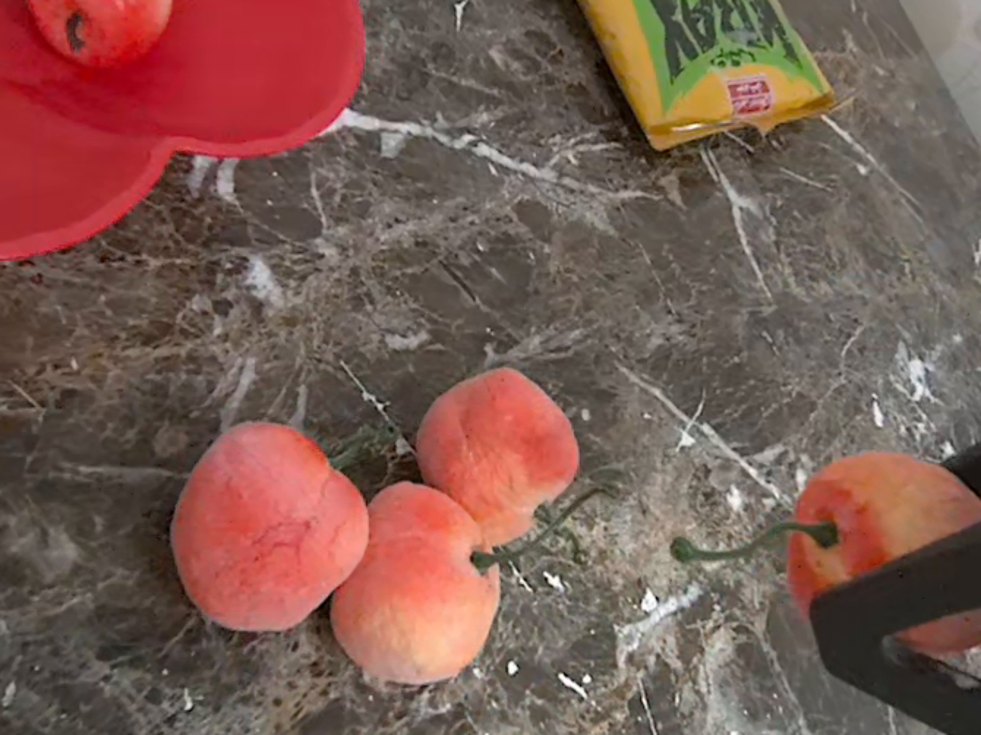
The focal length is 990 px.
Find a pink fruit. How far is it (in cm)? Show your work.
Pixel: (270, 513)
Edge pixels: (197, 464), (325, 596)
Apparent size = √((325 − 197)² + (596 − 464)²) = 184 px
True size ≈ 3.8 cm
Distance from the camera = focal length × true size ÷ apparent size = 990 × 3.8 ÷ 184 = 20.4 cm
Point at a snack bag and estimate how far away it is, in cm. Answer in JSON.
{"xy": [709, 56], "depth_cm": 44.0}
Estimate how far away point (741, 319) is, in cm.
39.9
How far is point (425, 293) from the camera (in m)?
0.308
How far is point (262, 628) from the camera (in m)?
0.212
